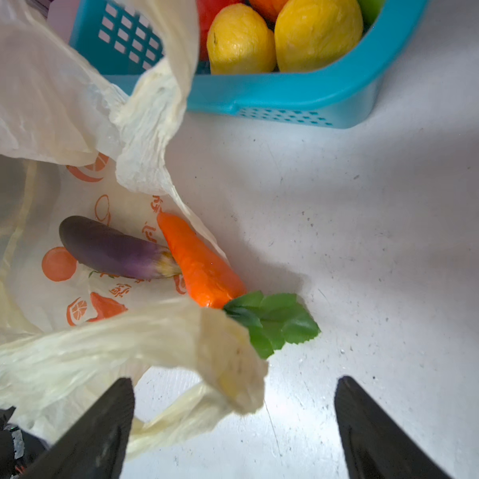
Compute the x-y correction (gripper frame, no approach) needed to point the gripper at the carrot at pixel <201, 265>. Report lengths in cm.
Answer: Left: 2.3 cm, down: 2.4 cm
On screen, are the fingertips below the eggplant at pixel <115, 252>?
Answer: Yes
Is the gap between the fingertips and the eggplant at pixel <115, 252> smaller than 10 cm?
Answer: No
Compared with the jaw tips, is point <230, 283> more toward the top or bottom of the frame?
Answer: Top
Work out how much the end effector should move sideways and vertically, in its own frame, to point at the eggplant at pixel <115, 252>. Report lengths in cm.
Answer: Left: 12.1 cm, down: 5.1 cm
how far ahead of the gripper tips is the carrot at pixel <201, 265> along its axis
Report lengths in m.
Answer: Approx. 0.116 m
